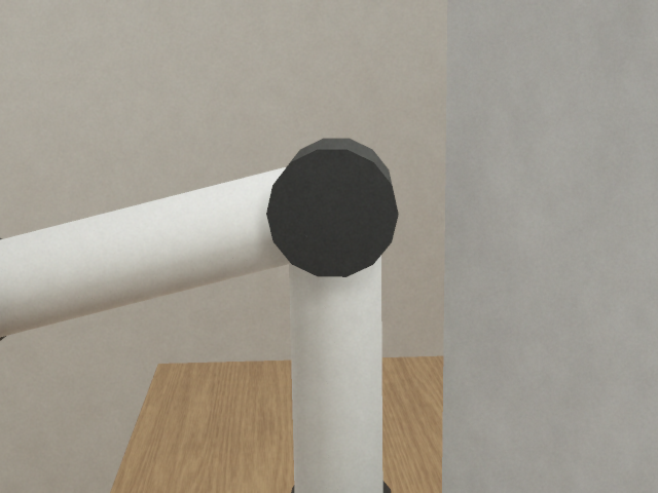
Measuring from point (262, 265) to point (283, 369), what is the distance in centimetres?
88.8

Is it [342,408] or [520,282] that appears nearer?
[520,282]

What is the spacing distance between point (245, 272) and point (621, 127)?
36.0 centimetres

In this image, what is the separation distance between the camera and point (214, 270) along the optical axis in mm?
757

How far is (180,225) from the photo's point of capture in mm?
744

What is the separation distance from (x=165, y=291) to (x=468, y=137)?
272 mm

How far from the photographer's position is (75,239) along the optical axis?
74.9 cm

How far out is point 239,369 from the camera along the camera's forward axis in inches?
64.26

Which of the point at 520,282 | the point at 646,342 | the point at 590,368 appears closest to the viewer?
the point at 646,342

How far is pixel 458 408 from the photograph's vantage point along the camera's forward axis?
713mm

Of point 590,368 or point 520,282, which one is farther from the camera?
point 520,282

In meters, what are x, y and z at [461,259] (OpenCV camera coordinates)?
(0.095, 0.009, 0.690)

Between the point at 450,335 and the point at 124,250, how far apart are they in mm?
258

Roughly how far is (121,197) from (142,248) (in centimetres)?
223.3

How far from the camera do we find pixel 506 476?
2.120 ft

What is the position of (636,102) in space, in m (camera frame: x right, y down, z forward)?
(0.154, -0.072, 0.483)

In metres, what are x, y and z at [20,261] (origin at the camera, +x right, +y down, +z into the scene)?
(-0.241, 0.012, 0.745)

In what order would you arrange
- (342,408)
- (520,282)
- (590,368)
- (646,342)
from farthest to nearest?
1. (342,408)
2. (520,282)
3. (590,368)
4. (646,342)

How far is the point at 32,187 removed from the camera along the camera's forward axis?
2.72 meters

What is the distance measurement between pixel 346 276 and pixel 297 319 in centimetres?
6.6

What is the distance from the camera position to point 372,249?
733mm

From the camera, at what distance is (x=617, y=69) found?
0.50m
